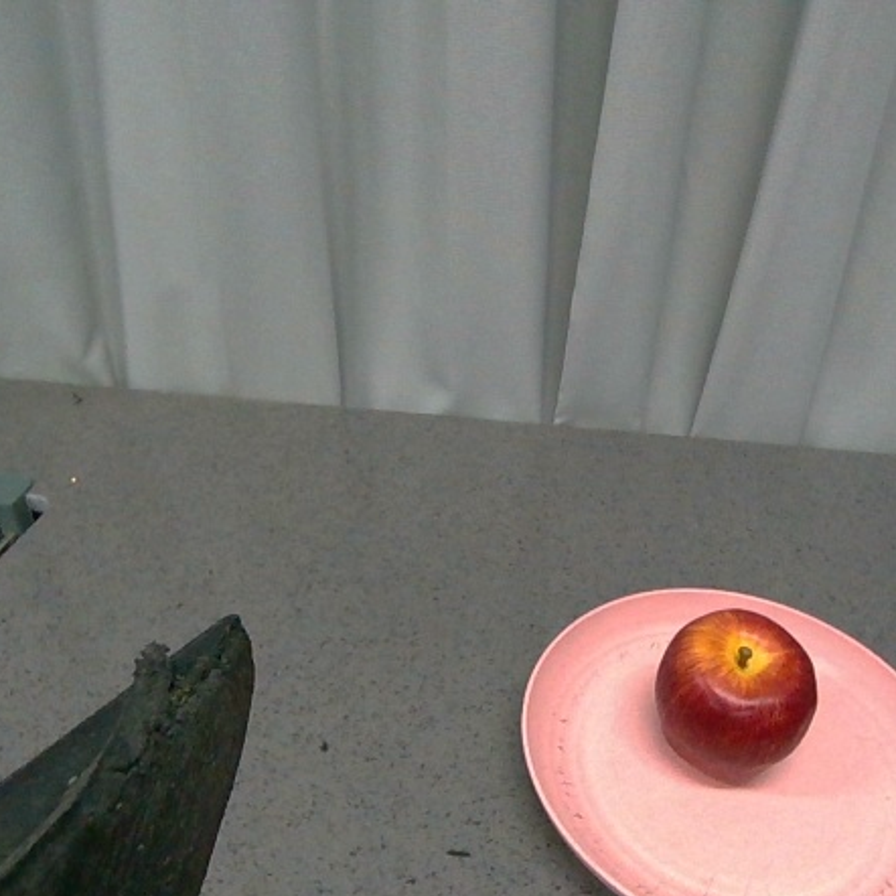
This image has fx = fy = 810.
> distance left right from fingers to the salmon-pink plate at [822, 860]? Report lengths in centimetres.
14.1 centimetres to the right
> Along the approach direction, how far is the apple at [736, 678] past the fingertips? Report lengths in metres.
0.219 metres
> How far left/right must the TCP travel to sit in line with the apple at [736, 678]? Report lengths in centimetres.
10.2 centimetres to the right
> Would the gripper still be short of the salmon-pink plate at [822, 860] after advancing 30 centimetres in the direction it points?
no
